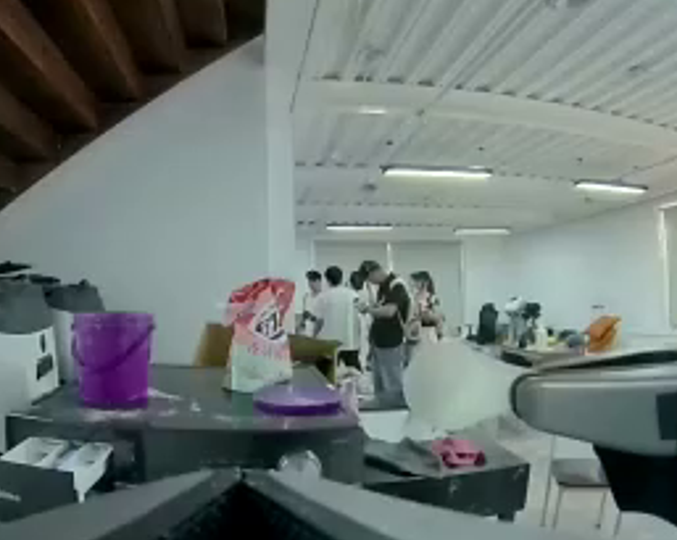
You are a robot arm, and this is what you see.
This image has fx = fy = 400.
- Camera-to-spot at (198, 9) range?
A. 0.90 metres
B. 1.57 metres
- B
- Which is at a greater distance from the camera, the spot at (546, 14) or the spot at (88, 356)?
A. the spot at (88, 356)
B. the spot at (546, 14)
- B
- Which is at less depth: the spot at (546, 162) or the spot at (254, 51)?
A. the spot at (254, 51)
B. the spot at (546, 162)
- A
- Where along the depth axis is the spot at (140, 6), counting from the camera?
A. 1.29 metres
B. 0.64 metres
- A
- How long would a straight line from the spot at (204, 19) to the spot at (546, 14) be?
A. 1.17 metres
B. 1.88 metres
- B
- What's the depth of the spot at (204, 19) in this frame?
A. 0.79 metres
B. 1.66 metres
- B
